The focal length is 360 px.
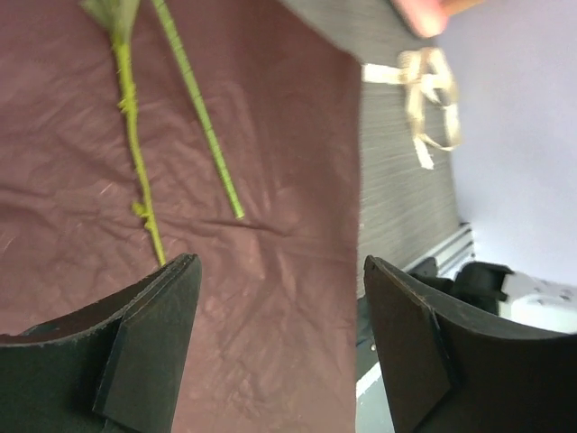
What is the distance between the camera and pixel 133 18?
0.961ft

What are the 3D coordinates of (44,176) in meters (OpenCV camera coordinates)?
(-0.172, -0.030, 0.246)

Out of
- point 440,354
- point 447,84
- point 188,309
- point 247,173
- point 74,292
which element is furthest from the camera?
point 447,84

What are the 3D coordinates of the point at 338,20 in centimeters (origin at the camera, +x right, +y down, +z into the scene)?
(6.8, -27.6, 48.8)

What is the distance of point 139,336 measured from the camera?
8.8 cm

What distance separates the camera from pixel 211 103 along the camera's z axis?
1.121 ft

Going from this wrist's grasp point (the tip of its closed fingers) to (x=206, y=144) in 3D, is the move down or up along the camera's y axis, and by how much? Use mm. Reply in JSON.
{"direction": "up", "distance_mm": 89}

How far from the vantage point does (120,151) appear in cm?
28.3

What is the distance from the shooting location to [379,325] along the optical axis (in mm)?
126

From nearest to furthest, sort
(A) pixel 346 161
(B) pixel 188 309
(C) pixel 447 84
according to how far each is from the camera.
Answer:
(B) pixel 188 309
(A) pixel 346 161
(C) pixel 447 84

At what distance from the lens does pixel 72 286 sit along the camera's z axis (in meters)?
0.255

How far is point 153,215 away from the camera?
0.980 ft

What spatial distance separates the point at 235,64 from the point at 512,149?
0.607 meters

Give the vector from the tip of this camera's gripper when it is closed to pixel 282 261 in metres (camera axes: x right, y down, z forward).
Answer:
(-0.004, 0.030, 0.250)

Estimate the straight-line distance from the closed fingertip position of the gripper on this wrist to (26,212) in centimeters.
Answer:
19.8

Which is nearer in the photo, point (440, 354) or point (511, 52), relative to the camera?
point (440, 354)

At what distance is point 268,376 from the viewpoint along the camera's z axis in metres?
0.378

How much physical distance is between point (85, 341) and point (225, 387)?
1.025 ft

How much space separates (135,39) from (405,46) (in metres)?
0.489

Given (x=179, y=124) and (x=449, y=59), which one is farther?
(x=449, y=59)

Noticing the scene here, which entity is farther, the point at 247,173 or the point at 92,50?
the point at 247,173

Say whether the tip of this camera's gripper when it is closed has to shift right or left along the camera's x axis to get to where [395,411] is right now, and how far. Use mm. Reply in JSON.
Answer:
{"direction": "right", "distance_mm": 36}

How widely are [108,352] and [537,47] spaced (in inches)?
32.03

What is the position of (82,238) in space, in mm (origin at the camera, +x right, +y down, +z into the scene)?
(-154, 15, 261)

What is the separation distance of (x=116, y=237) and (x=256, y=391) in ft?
0.699

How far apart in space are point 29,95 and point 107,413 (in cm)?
25.5

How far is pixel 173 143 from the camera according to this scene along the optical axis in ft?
1.030
